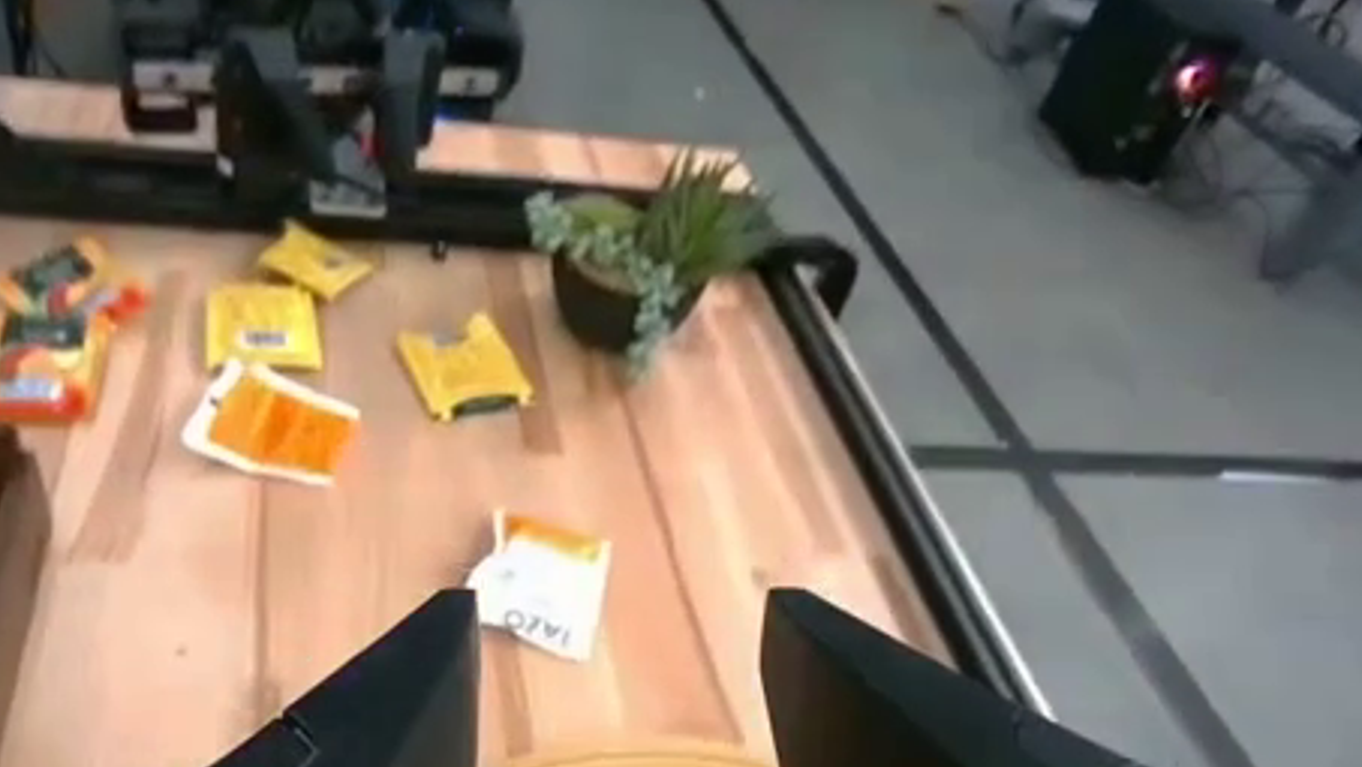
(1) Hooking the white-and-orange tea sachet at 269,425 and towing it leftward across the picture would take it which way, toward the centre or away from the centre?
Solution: away from the centre
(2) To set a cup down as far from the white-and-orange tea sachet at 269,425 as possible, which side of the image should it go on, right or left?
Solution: right
